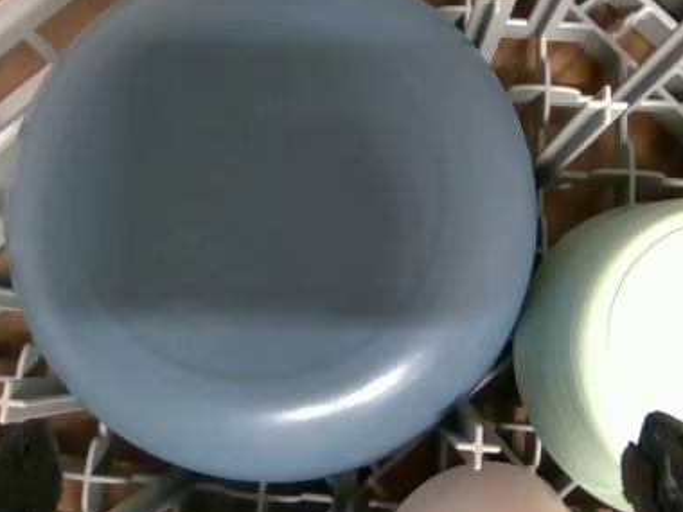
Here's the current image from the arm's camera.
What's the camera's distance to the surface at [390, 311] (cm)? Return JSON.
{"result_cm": 17.8}
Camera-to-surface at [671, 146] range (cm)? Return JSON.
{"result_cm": 27.7}
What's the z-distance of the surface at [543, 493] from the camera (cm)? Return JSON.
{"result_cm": 19.8}
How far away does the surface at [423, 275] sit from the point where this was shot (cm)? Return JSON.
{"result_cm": 17.9}
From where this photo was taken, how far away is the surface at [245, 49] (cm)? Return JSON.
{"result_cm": 18.5}
